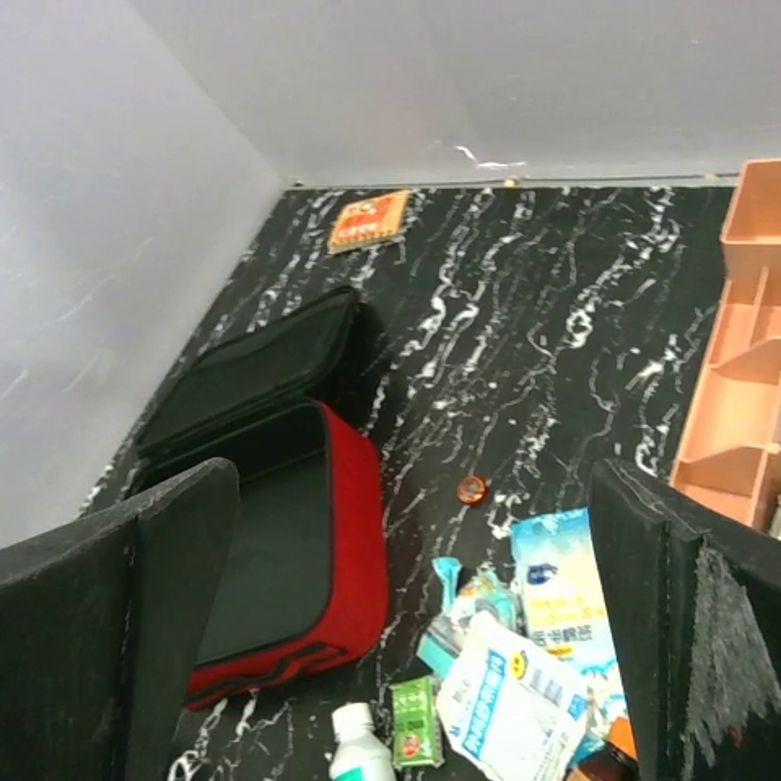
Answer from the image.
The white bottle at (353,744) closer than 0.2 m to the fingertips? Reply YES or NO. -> NO.
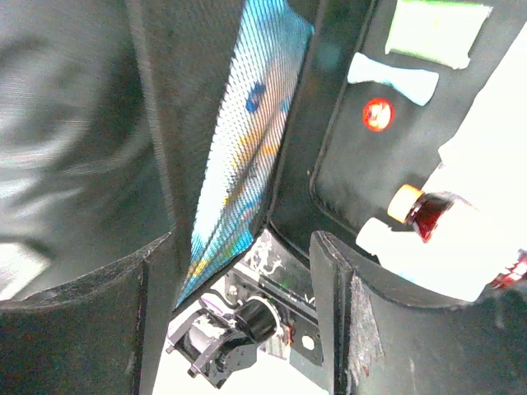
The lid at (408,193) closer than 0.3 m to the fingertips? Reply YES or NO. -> YES.
